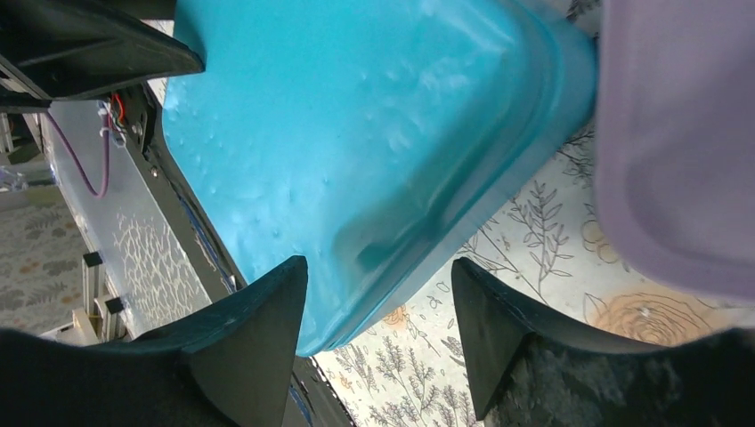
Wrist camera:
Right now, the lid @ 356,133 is 50 millimetres from the gripper tips.
